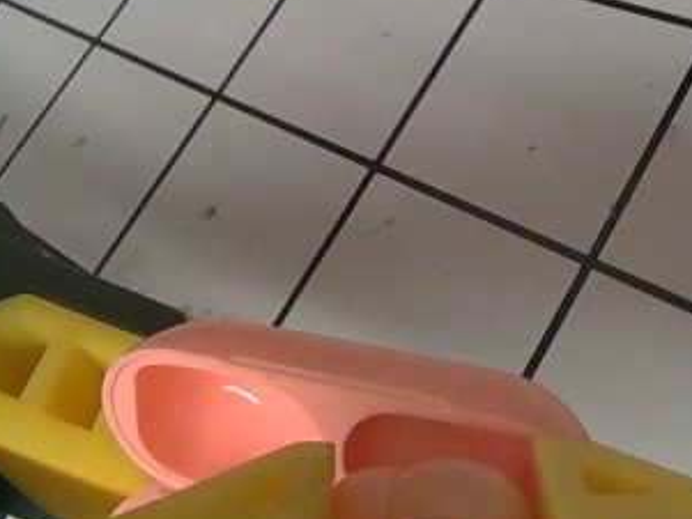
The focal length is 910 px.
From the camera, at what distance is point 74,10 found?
0.500 metres

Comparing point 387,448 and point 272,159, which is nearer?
point 387,448

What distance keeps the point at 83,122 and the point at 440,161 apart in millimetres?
201

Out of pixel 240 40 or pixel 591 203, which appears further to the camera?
pixel 240 40

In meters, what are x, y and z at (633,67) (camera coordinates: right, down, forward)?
(0.108, -0.072, 0.330)

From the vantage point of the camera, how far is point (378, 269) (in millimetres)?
349

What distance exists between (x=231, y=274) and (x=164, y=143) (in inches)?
3.34

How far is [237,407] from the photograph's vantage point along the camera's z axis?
0.371 feet

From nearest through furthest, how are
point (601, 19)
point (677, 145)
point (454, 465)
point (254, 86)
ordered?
point (454, 465), point (677, 145), point (601, 19), point (254, 86)

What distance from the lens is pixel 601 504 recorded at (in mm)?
75

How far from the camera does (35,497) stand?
0.479 feet

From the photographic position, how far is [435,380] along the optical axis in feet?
0.323

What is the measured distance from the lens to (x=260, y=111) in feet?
1.340

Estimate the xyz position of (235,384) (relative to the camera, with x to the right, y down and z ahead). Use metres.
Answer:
(-0.013, 0.014, 0.110)

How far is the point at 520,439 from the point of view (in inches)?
3.64

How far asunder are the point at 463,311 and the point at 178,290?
0.129 metres

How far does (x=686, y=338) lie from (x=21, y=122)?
1.157 feet

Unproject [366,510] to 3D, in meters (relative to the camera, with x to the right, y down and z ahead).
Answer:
(0.002, 0.022, 0.083)

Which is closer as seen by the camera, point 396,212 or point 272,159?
point 396,212

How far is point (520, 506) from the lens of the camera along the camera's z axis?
3.22 inches

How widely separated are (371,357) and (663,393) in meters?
0.208

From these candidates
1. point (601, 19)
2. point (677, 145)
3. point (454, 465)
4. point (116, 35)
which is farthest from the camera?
point (116, 35)

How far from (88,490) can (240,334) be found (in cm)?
3.8
